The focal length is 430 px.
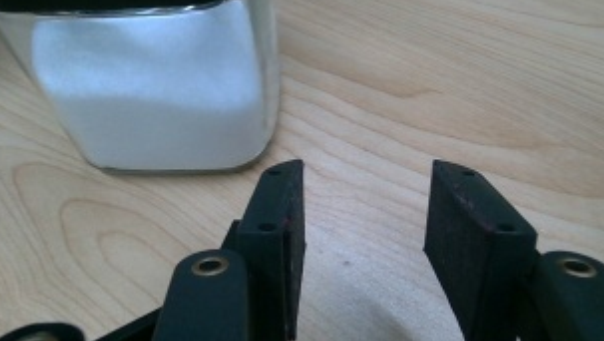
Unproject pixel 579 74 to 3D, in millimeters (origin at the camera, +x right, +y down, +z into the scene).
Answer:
(124, -43, 186)

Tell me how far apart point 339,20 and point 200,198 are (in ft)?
0.400

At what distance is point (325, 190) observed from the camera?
15.3cm

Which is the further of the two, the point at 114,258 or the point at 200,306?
the point at 114,258

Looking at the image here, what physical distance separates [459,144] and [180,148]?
102mm

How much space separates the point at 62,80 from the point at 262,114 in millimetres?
59

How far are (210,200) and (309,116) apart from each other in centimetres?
5.4

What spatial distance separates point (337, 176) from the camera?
157 millimetres

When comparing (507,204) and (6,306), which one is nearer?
(507,204)

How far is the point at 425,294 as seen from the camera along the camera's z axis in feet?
0.414

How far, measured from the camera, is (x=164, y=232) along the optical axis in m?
0.146

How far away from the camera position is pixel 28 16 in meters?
0.111

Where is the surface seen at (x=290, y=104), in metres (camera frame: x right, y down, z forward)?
(-0.005, -0.027, 0.183)

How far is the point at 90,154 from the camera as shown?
15.3 centimetres

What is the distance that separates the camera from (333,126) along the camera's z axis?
0.173 m

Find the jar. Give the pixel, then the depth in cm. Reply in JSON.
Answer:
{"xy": [150, 92], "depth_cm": 13.1}

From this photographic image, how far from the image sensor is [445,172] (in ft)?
0.308
